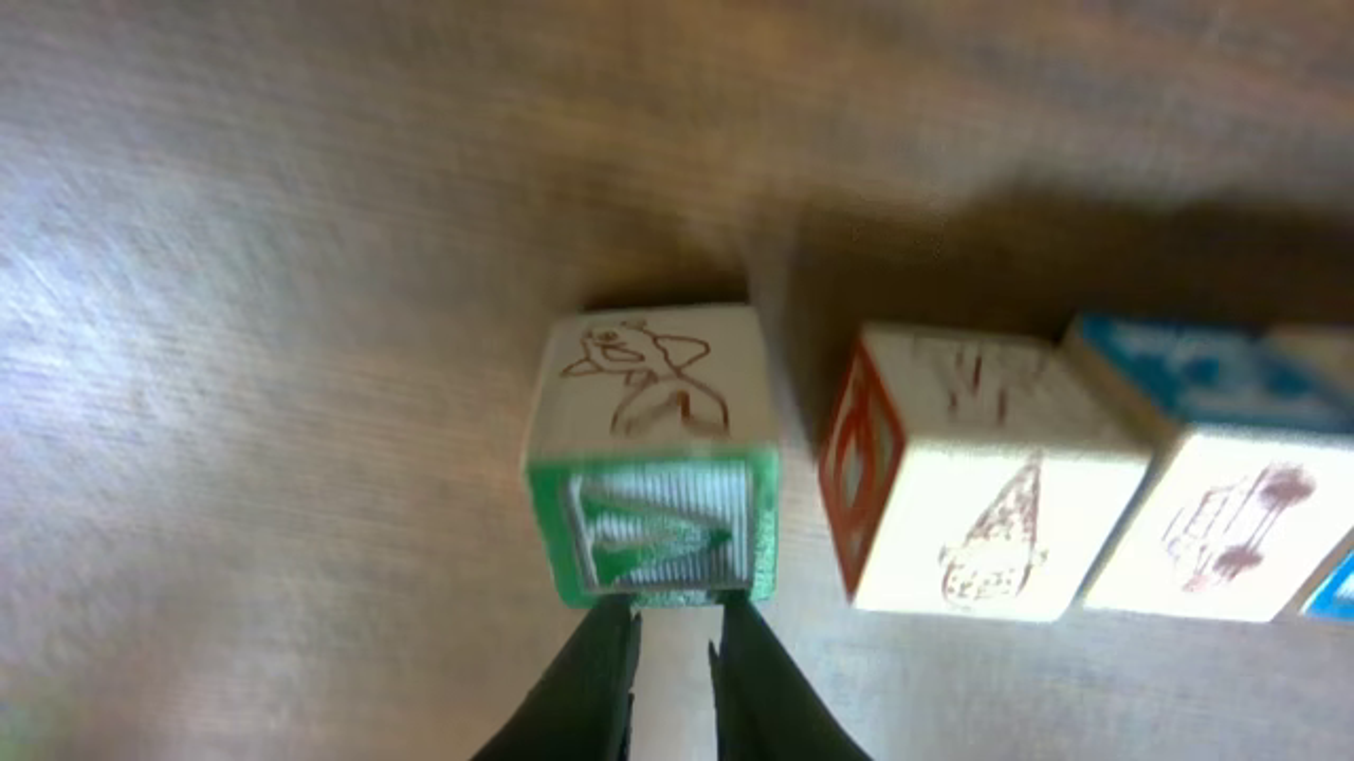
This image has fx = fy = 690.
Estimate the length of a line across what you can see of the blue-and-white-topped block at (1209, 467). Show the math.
Actual span ≈ 4.1 cm
Endpoints: (1209, 328), (1209, 616)
Span in pixels = 616 − 328 = 288 px
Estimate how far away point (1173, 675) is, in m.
0.147
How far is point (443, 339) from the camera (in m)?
0.107
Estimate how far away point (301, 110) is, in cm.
9.0
